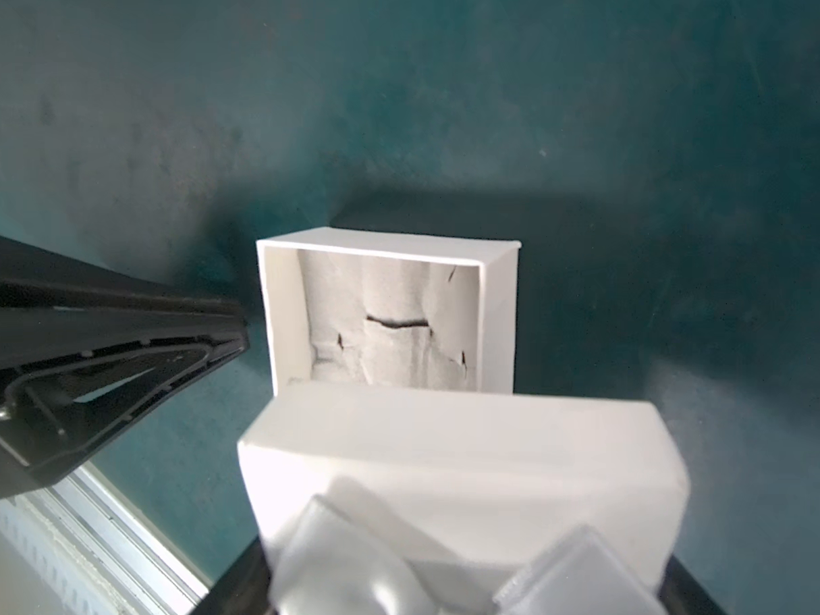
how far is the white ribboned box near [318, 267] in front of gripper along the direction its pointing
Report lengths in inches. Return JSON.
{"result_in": 3.2}

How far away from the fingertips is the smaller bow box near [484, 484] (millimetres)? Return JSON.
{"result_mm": 36}

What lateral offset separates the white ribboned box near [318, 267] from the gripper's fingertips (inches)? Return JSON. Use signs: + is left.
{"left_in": 1.8}

